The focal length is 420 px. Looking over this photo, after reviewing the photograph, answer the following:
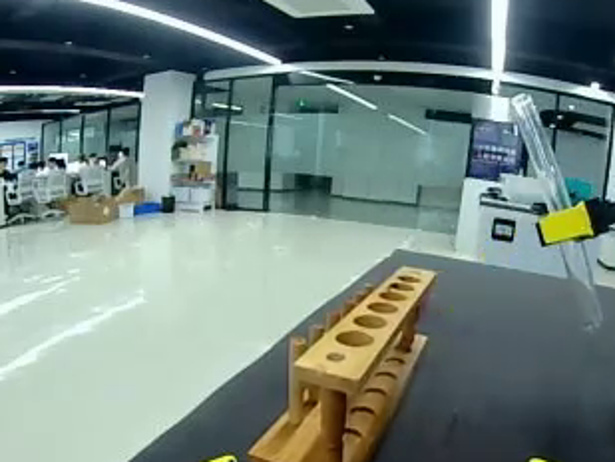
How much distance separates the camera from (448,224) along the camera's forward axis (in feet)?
17.755

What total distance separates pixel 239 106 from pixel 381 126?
7.354ft

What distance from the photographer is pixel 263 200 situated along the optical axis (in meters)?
6.359

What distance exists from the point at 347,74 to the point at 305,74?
24.98 inches

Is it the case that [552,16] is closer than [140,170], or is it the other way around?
[552,16]

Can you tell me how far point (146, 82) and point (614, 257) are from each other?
7.302 metres

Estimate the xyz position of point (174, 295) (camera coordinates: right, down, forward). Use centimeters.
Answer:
(-107.0, 46.7, 319.5)

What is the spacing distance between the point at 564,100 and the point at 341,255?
3.876 metres

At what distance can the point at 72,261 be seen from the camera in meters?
4.031

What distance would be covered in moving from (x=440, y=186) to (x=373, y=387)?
18.636ft

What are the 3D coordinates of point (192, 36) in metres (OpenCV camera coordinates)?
(-1.580, -2.528, 4.893)

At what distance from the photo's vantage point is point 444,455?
0.815ft

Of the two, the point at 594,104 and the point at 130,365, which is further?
the point at 594,104

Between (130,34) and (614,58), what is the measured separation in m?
5.630

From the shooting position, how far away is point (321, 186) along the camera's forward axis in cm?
616.3

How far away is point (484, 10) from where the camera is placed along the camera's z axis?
349.7cm

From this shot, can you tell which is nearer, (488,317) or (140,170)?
(488,317)

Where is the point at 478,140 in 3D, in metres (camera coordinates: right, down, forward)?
(2.106, -1.225, 4.968)

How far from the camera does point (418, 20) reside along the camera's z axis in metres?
4.115

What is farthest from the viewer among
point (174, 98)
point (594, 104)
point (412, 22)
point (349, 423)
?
point (174, 98)

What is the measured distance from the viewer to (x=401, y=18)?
415.1 centimetres

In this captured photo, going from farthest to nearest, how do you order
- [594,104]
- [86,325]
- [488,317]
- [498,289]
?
[594,104]
[86,325]
[498,289]
[488,317]

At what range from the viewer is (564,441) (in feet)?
0.819
